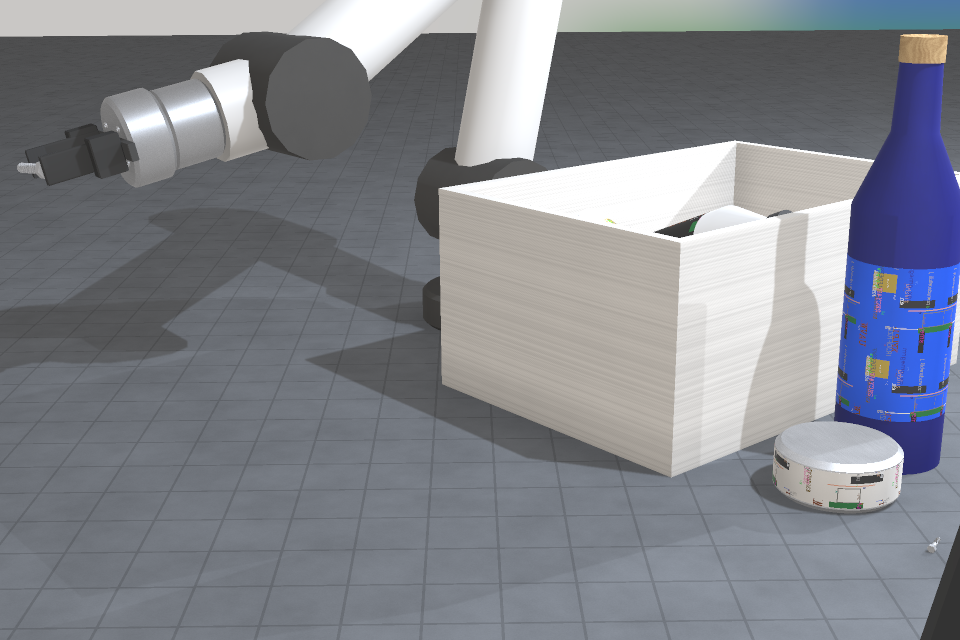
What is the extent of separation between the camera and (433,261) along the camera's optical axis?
1489 mm

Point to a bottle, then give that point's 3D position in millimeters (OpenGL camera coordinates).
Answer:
(904, 271), at (286, 33, -845)

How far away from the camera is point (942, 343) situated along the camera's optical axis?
0.86 metres

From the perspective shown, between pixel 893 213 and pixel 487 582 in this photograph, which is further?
pixel 893 213

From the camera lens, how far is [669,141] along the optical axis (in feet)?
7.77

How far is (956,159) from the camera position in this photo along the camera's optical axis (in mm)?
2152

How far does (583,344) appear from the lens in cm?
92.8

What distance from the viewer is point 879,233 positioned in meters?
0.85

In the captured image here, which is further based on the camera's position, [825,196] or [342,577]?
[825,196]

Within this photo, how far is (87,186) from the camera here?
6.452ft

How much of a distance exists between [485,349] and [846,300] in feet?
0.95

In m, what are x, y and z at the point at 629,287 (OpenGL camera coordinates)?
(0.105, 0.023, -0.880)

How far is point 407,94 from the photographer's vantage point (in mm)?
3130

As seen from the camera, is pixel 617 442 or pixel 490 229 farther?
pixel 490 229

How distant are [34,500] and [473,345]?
1.185ft

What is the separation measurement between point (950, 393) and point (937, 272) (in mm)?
235

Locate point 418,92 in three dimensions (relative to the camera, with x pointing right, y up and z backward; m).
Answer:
(-0.156, 0.576, -3.170)

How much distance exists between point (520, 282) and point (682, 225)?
6.86 inches
